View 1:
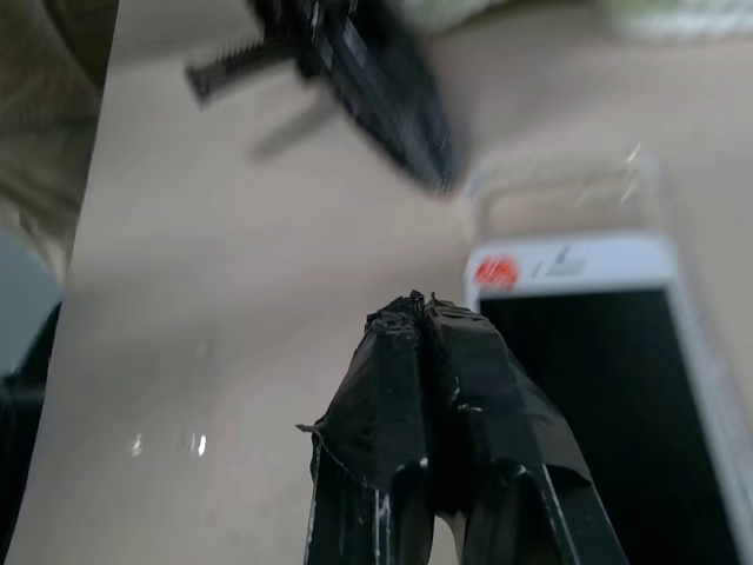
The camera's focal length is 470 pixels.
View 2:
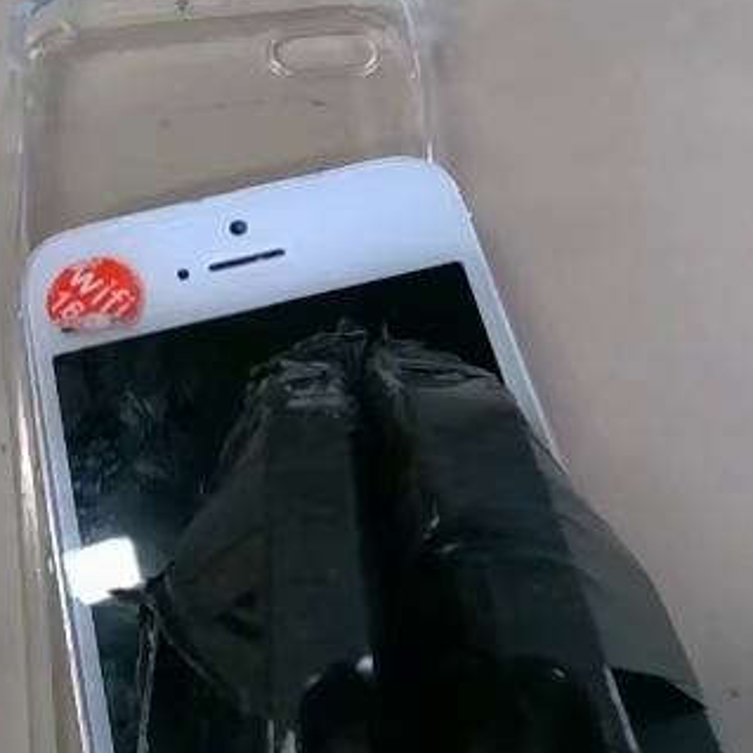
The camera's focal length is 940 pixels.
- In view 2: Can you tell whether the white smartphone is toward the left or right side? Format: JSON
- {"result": "left"}
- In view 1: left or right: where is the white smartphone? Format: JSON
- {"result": "right"}
